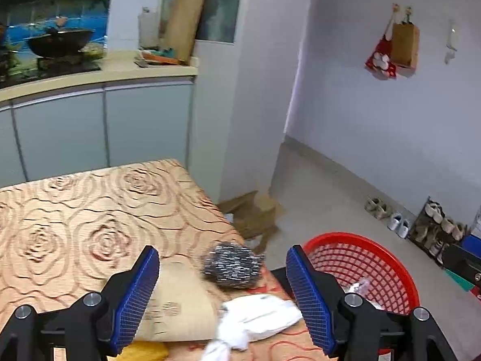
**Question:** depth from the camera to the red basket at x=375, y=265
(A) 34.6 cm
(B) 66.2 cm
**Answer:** (A) 34.6 cm

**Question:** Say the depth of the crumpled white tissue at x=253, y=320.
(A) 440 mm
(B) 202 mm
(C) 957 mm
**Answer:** (B) 202 mm

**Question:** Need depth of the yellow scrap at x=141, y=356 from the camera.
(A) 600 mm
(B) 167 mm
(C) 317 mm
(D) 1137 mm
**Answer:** (B) 167 mm

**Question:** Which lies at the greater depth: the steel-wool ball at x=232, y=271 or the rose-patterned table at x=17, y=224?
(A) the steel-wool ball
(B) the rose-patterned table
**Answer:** (B) the rose-patterned table

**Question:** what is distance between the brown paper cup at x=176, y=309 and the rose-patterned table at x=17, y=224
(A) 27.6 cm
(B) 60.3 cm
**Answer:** (A) 27.6 cm

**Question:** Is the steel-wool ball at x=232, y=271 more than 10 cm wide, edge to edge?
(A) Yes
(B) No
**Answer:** (B) No

